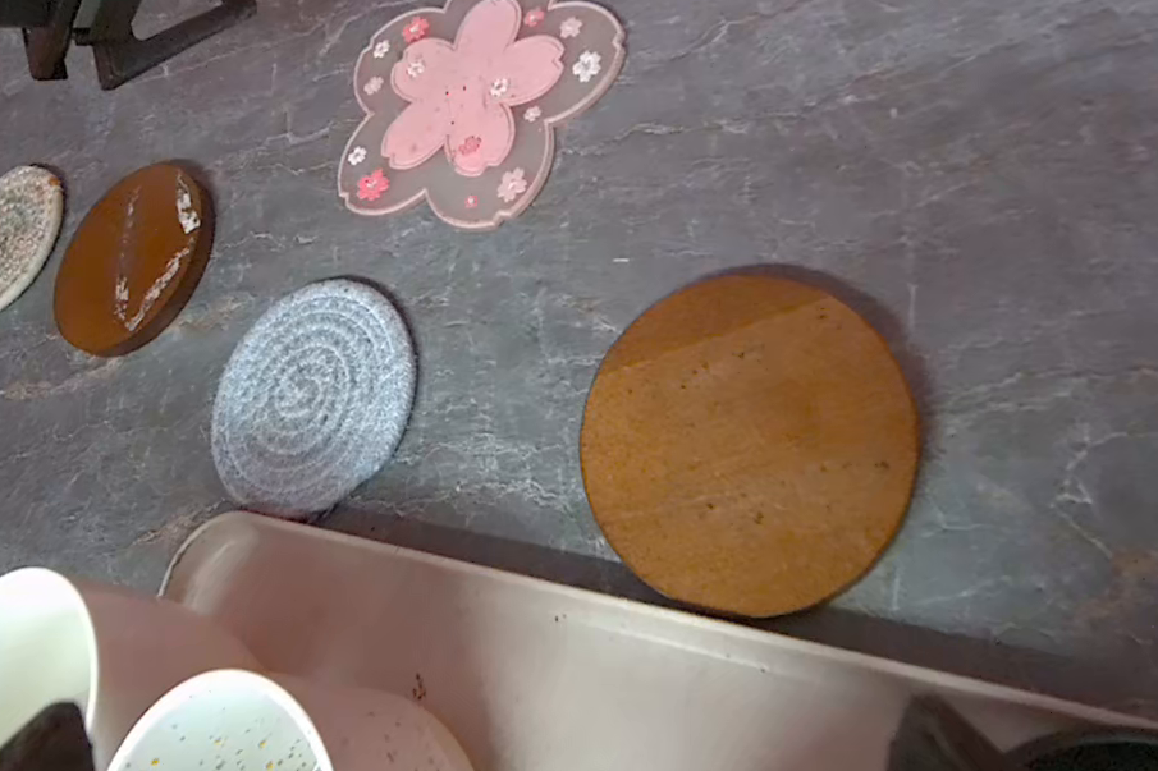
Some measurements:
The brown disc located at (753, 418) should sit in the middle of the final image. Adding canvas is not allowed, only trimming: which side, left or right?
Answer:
left
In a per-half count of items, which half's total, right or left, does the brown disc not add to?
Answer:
left
